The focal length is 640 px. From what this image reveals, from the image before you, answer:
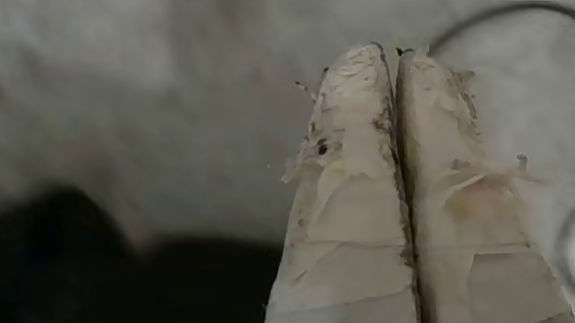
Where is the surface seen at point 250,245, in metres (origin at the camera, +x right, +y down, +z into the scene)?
(-0.036, 0.082, 0.648)

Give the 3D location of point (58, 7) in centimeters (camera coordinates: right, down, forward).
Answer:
(-19.2, -13.1, 54.4)

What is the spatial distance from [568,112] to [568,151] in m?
0.042

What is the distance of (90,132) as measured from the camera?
0.601 m

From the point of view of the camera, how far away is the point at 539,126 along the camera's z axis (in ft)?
1.863

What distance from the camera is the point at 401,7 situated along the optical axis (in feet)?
1.715

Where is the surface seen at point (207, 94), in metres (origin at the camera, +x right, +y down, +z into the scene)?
(-0.071, -0.061, 0.575)

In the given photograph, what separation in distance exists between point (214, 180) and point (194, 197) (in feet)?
0.094

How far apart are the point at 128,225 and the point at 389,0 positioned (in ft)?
1.106

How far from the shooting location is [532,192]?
1.994 ft

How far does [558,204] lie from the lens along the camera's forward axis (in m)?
0.621

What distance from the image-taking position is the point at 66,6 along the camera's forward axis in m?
0.544

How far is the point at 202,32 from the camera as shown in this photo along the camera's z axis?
546 mm

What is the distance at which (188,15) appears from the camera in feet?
1.772

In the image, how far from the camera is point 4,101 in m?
0.592
